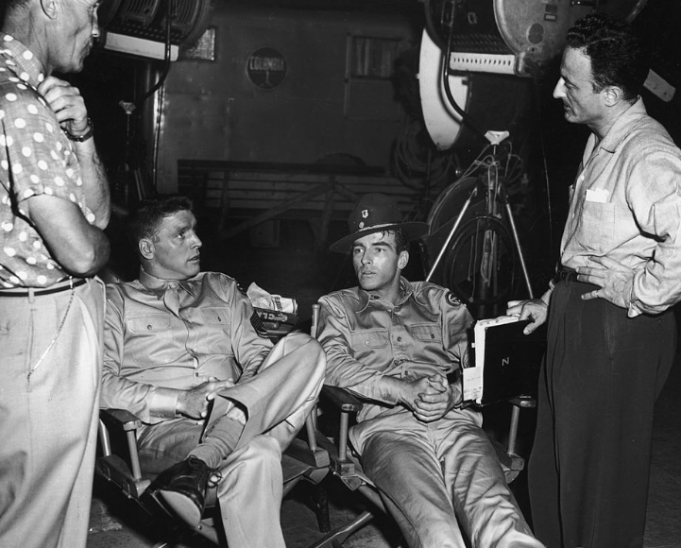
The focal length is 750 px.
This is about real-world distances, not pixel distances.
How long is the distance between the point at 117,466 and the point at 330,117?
9340 millimetres

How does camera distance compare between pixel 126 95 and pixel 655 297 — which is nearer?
pixel 655 297

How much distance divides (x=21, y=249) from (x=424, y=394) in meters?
1.60

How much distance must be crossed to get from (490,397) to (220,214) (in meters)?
6.79

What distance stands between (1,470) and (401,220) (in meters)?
1.90

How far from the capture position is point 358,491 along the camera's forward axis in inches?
113

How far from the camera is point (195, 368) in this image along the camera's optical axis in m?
3.09

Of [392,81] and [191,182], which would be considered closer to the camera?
[191,182]

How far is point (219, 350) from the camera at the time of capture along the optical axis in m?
3.14

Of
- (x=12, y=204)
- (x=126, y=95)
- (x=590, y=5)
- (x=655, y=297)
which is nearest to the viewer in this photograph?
(x=12, y=204)

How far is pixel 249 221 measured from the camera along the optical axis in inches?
330

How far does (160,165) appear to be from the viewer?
10729mm

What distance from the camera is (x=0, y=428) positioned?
2049 mm

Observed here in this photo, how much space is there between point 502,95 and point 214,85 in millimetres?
5641

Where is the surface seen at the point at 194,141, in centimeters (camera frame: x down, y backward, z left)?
(-191, -1088, 211)

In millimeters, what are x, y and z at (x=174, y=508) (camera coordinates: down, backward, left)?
(732, -2342, 519)

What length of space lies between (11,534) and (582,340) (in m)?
1.88

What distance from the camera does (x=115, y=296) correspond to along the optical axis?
3.02 metres

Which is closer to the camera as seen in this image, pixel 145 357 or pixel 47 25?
pixel 47 25

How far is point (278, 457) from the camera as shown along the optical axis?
8.54 ft

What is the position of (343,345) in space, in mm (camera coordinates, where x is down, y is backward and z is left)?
(300, -3170, -12)

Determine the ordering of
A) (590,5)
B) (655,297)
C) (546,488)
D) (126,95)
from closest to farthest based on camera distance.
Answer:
(655,297)
(546,488)
(590,5)
(126,95)

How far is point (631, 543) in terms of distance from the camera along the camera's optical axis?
8.70 ft
